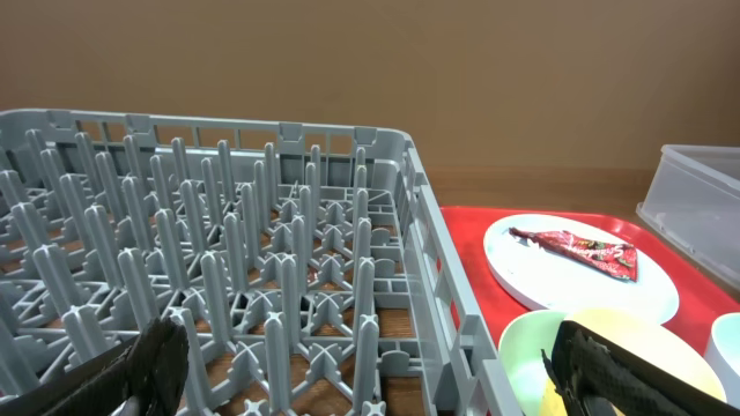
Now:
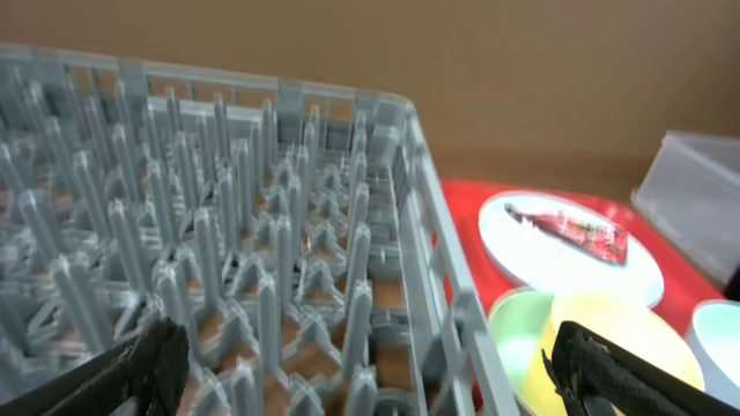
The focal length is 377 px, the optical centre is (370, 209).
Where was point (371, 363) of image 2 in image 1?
[383, 399]
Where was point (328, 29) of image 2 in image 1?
[325, 71]
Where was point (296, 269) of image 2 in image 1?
[304, 307]
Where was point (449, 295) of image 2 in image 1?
[456, 321]
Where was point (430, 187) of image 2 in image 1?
[431, 215]
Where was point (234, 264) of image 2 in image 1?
[242, 305]
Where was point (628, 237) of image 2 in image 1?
[637, 251]
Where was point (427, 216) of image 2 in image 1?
[430, 243]
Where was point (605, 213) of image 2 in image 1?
[611, 229]
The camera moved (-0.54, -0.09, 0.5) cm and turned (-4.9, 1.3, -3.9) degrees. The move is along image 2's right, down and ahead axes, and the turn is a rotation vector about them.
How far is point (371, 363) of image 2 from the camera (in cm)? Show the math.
In image 1: (383, 399)
Lens distortion: small
Corrected for the turn = (383, 399) rotated by (4.9, -1.3, 3.9) degrees = (363, 360)
Parallax in x = 363 - 371 = -8 px, too small to triangulate
Estimated depth ≈ 26.9 cm
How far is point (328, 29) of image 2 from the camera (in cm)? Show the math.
In image 1: (325, 71)
Lens distortion: small
Corrected for the turn = (325, 71) rotated by (4.9, -1.3, 3.9) degrees = (325, 30)
Parallax in x = 325 - 328 = -3 px, too small to triangulate
Estimated depth ≈ 53.3 cm
